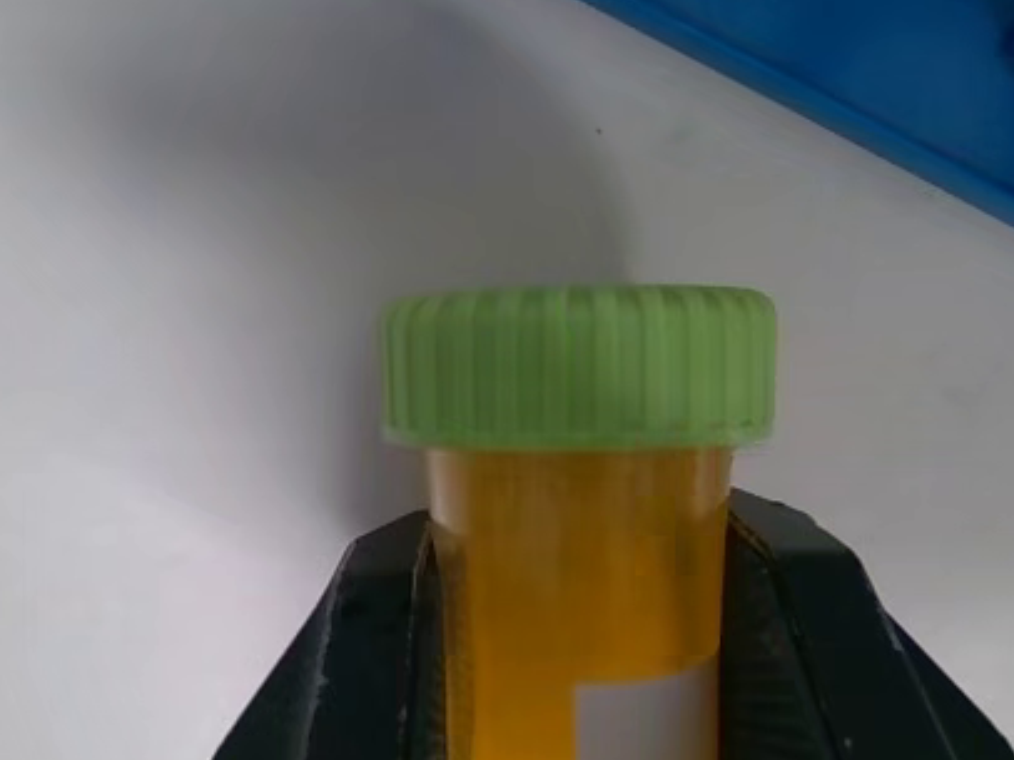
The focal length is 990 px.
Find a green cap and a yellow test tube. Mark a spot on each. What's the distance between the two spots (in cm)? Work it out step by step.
Green cap: pixel (579, 367), depth ≈ 7.5 cm
Yellow test tube: pixel (579, 417), depth ≈ 7.6 cm
Offset across the image ≈ 0.4 cm
Depth offset = 7.6 - 7.5 = 0.1 cm
Total distance = sqrt(offset across the image^2 + depth offset^2) = sqrt(0.4^2 + 0.1^2) = 0.4 cm
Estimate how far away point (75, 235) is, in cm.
10.3
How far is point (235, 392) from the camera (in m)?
0.105
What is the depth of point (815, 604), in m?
0.073
